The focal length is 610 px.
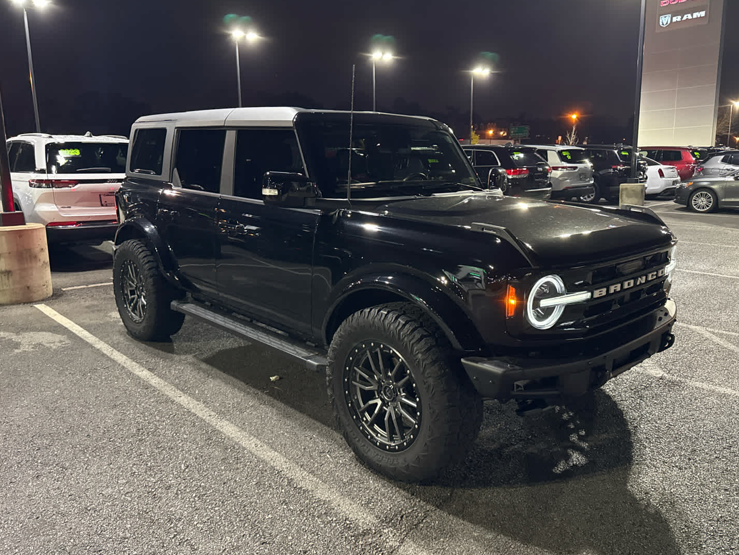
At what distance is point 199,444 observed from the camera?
3738 mm

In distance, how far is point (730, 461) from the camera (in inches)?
138

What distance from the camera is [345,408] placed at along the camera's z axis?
352 centimetres

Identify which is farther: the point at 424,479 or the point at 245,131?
the point at 245,131

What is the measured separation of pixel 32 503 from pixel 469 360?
7.64ft

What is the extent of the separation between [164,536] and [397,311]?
156 centimetres

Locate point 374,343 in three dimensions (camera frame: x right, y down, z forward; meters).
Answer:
(0.03, 0.36, 3.30)

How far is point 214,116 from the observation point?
15.5 ft

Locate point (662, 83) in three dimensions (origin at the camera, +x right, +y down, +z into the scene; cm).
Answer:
(2625, -1728, 5521)

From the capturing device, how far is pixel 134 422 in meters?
4.03

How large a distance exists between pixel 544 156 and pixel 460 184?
12713 millimetres

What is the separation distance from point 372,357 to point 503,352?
75 cm

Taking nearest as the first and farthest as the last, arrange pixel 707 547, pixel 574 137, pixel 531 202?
pixel 707 547, pixel 531 202, pixel 574 137

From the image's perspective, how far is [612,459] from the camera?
355cm

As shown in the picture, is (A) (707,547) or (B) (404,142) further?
(B) (404,142)

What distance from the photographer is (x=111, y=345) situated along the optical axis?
5.64 m

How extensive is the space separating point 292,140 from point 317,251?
2.69 ft

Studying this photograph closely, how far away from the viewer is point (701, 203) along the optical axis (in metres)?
16.6

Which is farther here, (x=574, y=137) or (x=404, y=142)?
(x=574, y=137)

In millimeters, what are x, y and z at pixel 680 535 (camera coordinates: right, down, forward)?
(1450, 1201, 2840)

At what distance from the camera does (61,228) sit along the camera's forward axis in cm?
883

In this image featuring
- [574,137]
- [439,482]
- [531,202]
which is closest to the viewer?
[439,482]

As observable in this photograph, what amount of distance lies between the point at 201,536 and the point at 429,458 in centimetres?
116
